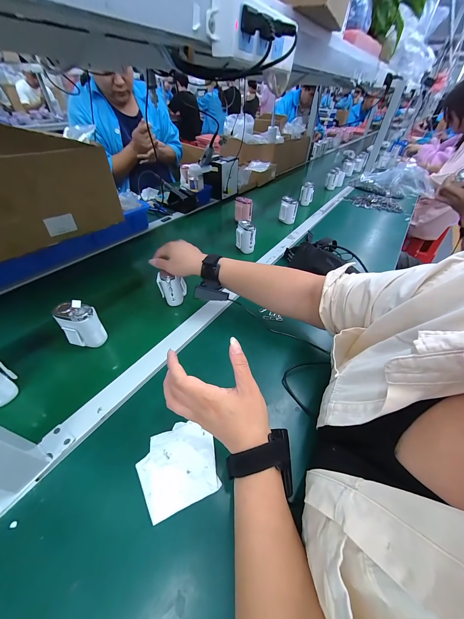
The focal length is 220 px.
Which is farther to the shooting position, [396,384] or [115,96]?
[115,96]

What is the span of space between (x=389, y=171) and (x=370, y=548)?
5.121 feet

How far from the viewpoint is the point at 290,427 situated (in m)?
0.33

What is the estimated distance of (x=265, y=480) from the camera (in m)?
0.22

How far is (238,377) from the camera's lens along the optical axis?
0.26 metres

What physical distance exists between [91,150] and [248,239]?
16.96 inches

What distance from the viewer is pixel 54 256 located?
24.63 inches

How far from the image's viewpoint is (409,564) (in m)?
0.12

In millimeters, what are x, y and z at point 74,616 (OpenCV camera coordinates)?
(-150, 291, 213)

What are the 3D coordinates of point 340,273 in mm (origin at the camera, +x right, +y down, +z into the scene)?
(171, -56, 354)

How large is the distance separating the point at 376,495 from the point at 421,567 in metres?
0.04

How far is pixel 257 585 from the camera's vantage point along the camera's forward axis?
0.19m

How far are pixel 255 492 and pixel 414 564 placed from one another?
12.5 cm

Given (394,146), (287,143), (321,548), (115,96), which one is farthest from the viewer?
(394,146)

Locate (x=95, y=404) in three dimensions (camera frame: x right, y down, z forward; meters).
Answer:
(-0.213, 0.148, 0.351)

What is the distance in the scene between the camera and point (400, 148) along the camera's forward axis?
1839 mm

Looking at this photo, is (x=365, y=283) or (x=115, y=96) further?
(x=115, y=96)

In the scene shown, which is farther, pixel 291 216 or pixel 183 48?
pixel 291 216

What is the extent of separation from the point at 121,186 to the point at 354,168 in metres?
1.42

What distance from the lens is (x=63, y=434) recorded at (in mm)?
315

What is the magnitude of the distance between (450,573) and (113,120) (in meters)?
1.50

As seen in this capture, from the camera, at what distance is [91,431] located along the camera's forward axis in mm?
322

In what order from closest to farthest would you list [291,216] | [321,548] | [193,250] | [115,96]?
[321,548] < [193,250] < [291,216] < [115,96]
